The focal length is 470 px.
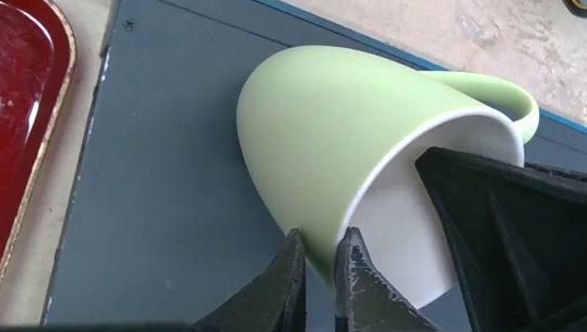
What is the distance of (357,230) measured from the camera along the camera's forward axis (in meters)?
0.137

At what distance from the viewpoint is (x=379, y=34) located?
30.9 cm

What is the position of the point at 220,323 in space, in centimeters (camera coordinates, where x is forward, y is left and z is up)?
(7.9, 1.2, -2.6)

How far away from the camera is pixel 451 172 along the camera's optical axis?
0.575 feet

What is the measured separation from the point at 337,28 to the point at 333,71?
96 mm

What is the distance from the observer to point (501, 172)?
15.4 cm

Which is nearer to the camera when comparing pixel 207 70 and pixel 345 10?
pixel 207 70

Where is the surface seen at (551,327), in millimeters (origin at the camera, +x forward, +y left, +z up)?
(130, -76, -47)

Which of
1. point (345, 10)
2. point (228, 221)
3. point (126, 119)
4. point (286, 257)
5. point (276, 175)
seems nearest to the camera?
point (286, 257)

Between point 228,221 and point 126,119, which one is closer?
point 126,119

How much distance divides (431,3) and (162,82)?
0.207 metres

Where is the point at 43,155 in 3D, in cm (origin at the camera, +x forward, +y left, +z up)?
(22.0, 10.9, 0.5)

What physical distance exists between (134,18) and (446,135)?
14.0cm

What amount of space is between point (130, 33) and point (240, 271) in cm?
12.0

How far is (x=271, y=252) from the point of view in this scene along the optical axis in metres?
0.244

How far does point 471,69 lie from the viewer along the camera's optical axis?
347 millimetres

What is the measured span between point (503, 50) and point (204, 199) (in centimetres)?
27.2

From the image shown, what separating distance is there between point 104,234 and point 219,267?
0.054 m

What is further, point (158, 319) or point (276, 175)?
point (158, 319)

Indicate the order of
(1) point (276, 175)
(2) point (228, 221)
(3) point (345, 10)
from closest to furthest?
(1) point (276, 175), (2) point (228, 221), (3) point (345, 10)

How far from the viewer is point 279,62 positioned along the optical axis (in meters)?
0.186

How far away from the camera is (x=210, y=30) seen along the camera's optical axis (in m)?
0.221

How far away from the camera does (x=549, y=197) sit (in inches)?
5.54
